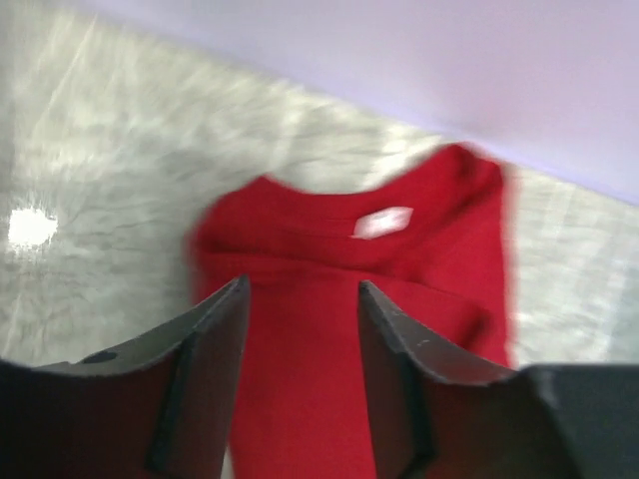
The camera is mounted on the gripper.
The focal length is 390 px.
Input: Looking at this photo, what's the depth of pixel column 395, row 261? Report lengths in cm. Round it. Leave out the unit.
Output: 25
Input: How far off is pixel column 200, row 126 from whoever took this picture? Report lengths in cm. Round it. Leave out the unit.
Output: 19
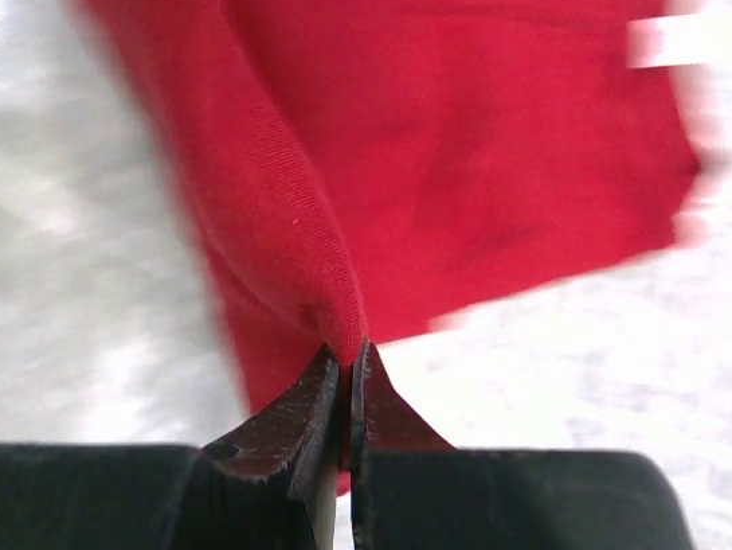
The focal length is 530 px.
Input: Looking at this photo, what's the depth of pixel column 455, row 492? Report lengths in cm. Round it. Leave out the unit.
Output: 3
Input: How far off is pixel column 649, row 51 from whoever took this picture? Report lengths in cm. Round it. Leave out the unit.
Output: 31
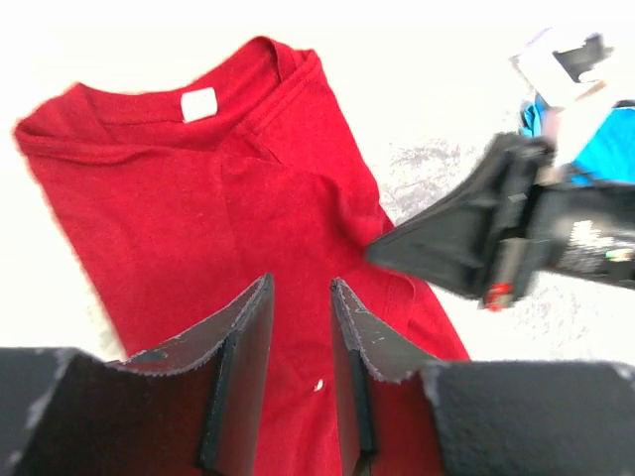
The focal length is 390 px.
Input: Looking at this photo, what's the depth of pixel column 314, row 176? Report lengths in cm. Round it. Leave out the unit.
Output: 33
Input: How far off is pixel column 538, row 250 from whoever took this picture? Report lengths in cm. Round it. Leave out the unit.
Output: 21
